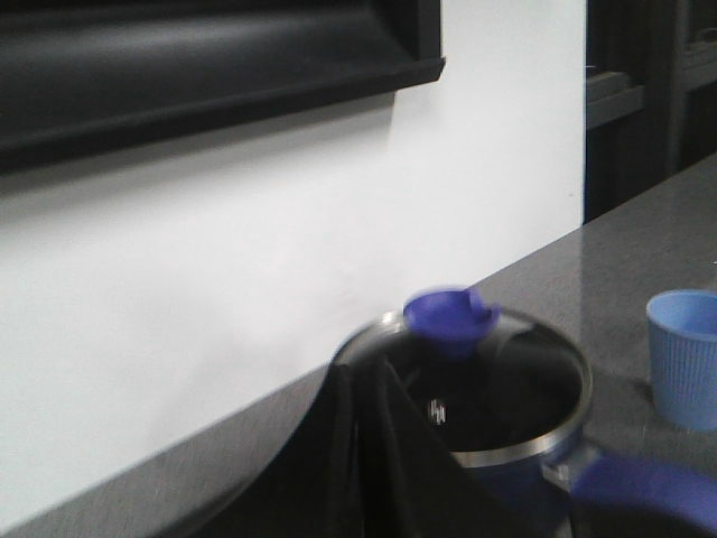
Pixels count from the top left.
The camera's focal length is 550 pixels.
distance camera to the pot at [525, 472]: 301 millimeters
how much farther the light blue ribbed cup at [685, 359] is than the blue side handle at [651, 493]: 210 millimeters
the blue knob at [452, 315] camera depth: 357 millimeters
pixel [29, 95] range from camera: 342 millimeters
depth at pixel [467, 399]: 329 millimeters
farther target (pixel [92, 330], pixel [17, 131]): Pixel [92, 330]
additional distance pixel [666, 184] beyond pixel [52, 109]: 716 millimeters
